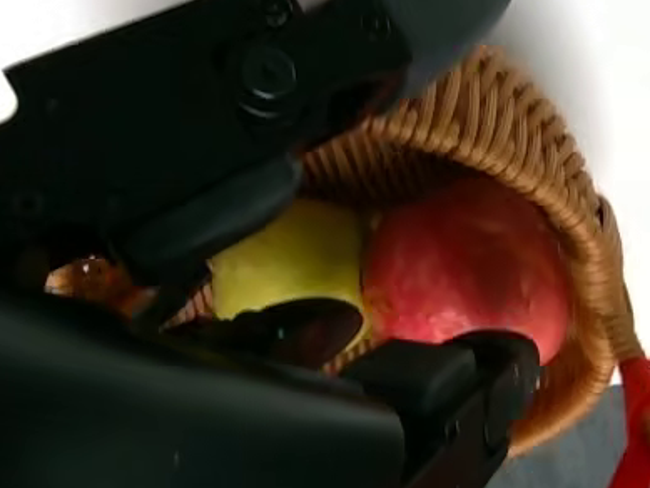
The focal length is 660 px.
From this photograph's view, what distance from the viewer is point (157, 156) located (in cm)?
7.6

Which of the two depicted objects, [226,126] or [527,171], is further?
[527,171]

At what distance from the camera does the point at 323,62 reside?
84 mm

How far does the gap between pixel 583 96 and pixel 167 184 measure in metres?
0.205

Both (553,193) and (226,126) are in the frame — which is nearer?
(226,126)

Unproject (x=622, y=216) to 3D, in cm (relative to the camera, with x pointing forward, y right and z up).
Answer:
(27.8, 13.1, 1.2)

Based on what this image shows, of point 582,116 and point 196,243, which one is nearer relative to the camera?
point 196,243

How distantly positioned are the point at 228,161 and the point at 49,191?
1.9 cm

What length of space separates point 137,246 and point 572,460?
2.182m

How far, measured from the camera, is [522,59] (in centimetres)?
23.1

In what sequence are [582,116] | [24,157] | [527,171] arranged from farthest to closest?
[582,116]
[527,171]
[24,157]

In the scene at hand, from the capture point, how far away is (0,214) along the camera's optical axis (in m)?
0.070

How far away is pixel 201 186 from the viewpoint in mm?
77

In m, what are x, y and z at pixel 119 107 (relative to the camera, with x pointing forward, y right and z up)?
(0.075, -0.022, 0.015)

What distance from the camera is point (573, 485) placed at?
212.0cm

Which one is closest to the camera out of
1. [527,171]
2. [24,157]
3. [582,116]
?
[24,157]

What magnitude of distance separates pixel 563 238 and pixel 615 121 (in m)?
0.078

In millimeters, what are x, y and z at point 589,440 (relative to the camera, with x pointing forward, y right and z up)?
(1891, 786, -588)

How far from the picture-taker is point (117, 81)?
0.076 m

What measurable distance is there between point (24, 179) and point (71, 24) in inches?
7.61

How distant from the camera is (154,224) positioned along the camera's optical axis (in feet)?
0.250

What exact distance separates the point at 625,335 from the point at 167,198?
0.179 metres

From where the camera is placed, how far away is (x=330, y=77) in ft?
0.275
